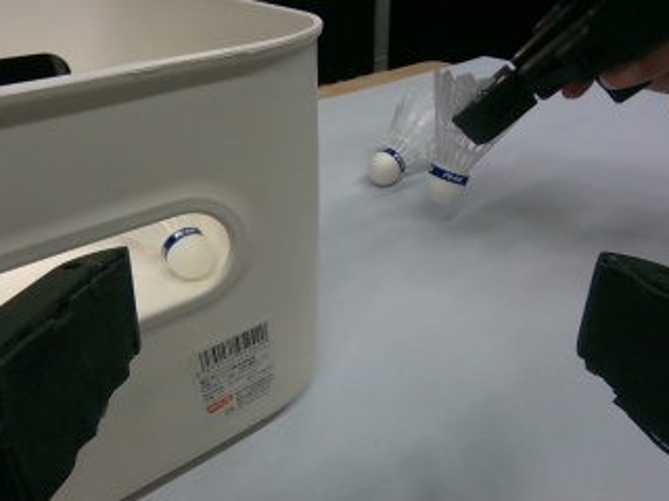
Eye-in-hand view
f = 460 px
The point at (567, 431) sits 18.9 cm from the camera.
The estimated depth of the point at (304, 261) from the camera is 15.6 cm.
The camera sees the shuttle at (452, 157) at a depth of 28.7 cm.
